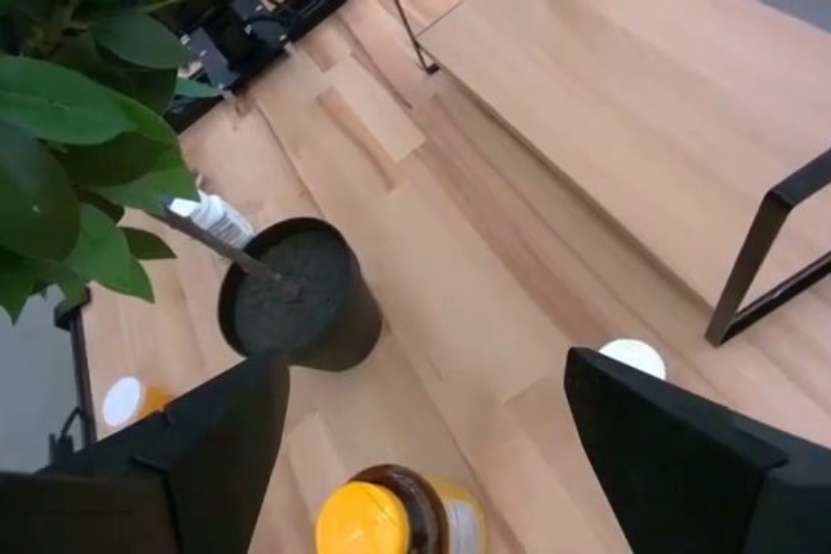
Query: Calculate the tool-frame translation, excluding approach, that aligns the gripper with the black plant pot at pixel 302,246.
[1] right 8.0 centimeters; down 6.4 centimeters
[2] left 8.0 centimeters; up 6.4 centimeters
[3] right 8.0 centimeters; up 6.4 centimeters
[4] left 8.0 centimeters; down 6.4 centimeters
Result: 4
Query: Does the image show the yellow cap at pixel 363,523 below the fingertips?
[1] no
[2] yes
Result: 2
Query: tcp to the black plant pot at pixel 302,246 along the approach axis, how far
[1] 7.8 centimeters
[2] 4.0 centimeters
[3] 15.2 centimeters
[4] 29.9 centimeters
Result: 4
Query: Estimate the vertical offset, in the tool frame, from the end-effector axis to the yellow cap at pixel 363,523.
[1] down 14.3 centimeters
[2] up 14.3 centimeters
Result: 1
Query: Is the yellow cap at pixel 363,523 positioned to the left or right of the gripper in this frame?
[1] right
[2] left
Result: 2
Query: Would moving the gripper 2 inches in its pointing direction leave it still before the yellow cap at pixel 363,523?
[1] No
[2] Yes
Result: 2
